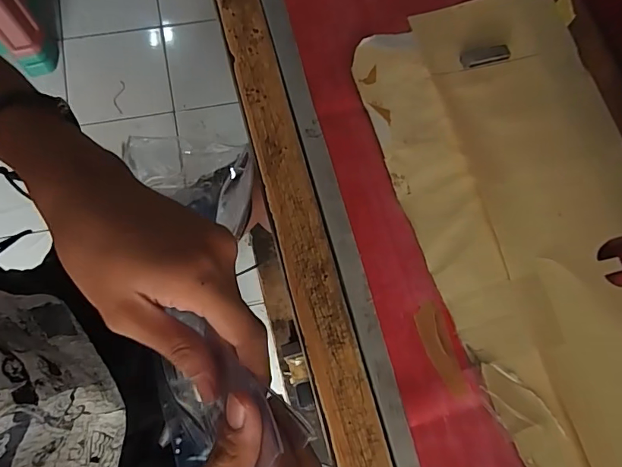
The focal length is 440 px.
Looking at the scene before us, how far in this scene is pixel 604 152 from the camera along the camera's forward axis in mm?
337

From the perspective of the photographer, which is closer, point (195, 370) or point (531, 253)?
point (195, 370)

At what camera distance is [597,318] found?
0.304 m

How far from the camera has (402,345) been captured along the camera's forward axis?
0.955 ft

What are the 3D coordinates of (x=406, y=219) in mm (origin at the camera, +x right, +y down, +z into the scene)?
(65, -10, 310)

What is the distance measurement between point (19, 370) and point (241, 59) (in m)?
0.265

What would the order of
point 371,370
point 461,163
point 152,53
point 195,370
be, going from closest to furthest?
point 195,370, point 371,370, point 461,163, point 152,53

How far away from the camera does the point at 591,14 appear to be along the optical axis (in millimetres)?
292

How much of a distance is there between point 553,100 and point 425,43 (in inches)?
4.17

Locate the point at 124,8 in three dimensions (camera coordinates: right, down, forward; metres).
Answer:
(-0.618, -0.741, 1.427)

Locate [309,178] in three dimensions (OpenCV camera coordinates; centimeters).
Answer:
(-0.2, -3.9, 31.7)

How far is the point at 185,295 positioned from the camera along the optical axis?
0.187m

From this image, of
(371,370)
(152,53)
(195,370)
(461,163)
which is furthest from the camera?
(152,53)

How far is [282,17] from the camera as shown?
1.151 feet

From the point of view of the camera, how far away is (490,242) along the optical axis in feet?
1.029

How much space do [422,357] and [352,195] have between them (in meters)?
0.117

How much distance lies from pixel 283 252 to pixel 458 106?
6.75 inches

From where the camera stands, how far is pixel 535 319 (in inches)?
11.79

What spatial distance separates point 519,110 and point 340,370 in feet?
0.767

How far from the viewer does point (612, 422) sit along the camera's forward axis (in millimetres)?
288

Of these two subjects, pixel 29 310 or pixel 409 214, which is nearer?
pixel 409 214

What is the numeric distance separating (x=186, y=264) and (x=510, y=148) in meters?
0.258

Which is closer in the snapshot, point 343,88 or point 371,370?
point 371,370
